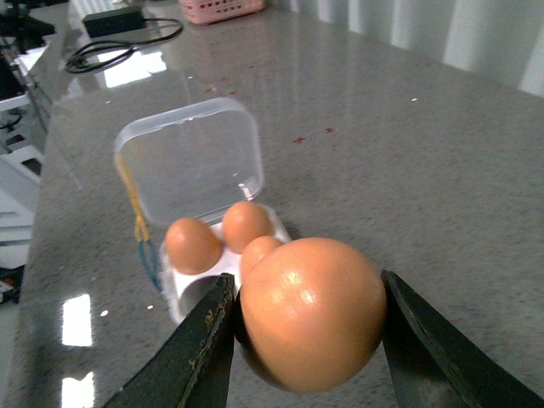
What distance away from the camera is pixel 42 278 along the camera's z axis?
1.058 feet

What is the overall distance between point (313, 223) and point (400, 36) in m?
0.534

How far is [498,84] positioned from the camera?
493mm

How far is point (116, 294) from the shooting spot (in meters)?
0.297

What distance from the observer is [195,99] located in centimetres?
60.3

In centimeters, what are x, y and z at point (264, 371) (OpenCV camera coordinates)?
(-0.2, 4.1, 8.5)

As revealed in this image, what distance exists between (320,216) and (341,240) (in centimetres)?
3.7

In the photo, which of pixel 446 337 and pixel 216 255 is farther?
pixel 216 255

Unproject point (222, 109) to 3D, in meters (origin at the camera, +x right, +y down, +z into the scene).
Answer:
(-0.035, -0.068, 0.232)

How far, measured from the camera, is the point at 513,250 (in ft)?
0.889

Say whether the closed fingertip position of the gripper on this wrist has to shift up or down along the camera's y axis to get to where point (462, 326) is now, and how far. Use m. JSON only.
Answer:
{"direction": "down", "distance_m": 0.059}

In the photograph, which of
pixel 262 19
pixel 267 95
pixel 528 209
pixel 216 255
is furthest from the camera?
pixel 262 19

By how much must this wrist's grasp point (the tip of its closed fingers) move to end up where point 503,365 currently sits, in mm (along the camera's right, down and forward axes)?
(137, 76, 109)

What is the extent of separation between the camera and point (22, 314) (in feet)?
0.961

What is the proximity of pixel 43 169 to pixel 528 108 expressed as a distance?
66.3 centimetres

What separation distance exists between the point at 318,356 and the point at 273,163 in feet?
1.162

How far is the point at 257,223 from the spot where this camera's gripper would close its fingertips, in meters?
0.166

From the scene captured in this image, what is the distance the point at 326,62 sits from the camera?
0.663m

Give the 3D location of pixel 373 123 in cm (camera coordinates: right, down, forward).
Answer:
(13.7, -11.5, 46.1)

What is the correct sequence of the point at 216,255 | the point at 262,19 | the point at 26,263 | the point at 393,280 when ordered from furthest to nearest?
the point at 262,19, the point at 26,263, the point at 216,255, the point at 393,280

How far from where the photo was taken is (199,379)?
6.7cm

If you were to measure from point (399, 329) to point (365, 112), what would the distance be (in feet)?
1.485

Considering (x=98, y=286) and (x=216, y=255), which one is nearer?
(x=216, y=255)

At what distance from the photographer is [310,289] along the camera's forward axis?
0.264 feet

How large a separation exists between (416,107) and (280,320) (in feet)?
1.567

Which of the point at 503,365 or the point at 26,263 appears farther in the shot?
the point at 26,263

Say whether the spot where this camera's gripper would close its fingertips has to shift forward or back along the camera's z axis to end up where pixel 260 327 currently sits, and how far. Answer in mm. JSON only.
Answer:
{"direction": "back", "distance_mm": 18}
